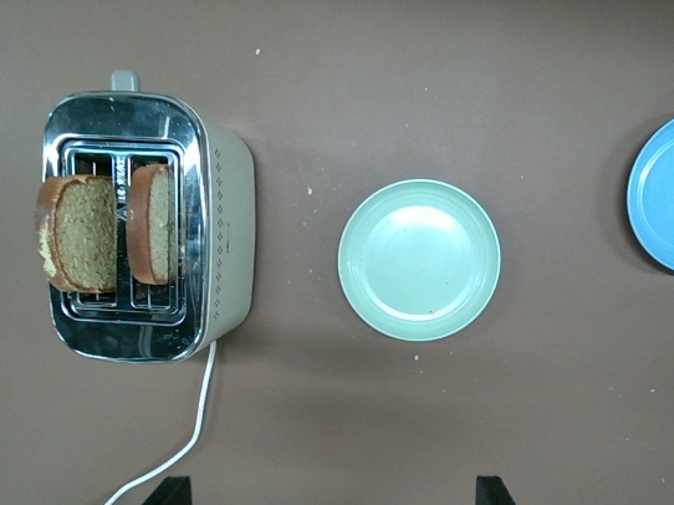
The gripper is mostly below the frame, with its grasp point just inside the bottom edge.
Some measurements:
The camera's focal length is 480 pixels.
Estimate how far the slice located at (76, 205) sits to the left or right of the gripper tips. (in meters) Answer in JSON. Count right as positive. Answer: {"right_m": -0.241}
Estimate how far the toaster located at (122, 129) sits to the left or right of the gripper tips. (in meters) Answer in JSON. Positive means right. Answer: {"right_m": -0.205}
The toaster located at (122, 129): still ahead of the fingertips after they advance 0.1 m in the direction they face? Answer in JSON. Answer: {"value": true}
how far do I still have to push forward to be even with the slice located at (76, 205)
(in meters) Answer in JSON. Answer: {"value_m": 0.262}
